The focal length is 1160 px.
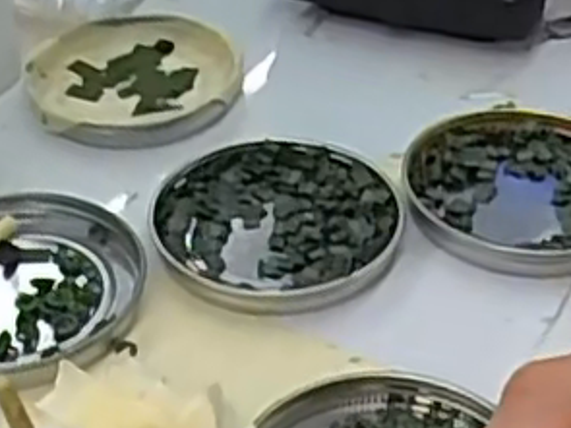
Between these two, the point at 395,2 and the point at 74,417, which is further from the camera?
the point at 395,2

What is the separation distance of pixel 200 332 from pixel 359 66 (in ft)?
0.53

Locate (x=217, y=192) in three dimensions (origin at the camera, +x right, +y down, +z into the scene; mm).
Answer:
(-23, -7, 388)

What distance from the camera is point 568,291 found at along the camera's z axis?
1.162 feet

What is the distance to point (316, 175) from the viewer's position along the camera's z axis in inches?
15.42

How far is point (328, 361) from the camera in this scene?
0.33 m

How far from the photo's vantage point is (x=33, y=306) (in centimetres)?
34.5

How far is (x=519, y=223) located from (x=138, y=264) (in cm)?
12.4

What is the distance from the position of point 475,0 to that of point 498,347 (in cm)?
18.3

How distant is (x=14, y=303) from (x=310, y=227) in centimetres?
9.6

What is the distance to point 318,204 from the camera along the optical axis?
1.253 feet

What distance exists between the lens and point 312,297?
34.5 centimetres

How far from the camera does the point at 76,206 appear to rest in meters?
0.38

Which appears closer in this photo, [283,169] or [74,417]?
[74,417]

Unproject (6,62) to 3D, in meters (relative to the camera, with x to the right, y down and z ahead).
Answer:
(-0.105, -0.057, 0.437)

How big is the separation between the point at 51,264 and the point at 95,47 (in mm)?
132

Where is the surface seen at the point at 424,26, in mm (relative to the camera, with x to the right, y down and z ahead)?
(57, -77, 481)

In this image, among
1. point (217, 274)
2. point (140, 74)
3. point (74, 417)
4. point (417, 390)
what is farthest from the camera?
point (140, 74)

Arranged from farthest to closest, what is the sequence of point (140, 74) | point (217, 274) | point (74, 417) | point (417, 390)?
point (140, 74), point (217, 274), point (417, 390), point (74, 417)

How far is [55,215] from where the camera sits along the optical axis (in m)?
0.38

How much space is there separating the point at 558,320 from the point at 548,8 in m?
0.18

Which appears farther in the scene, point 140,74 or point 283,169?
point 140,74

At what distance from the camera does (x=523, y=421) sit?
6.26 inches
